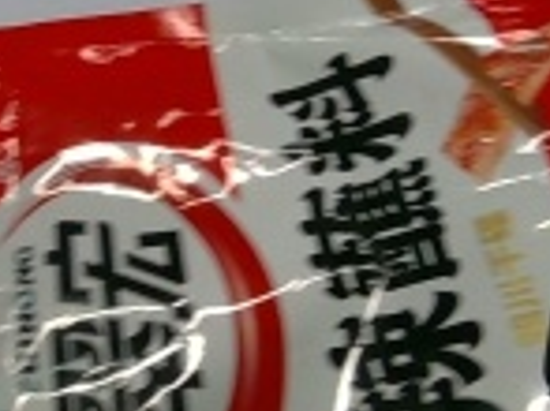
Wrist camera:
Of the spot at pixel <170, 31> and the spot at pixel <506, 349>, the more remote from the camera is the spot at pixel <170, 31>.
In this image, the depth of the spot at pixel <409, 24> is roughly 18.5 centimetres.
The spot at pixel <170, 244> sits 16.2 centimetres from the camera.
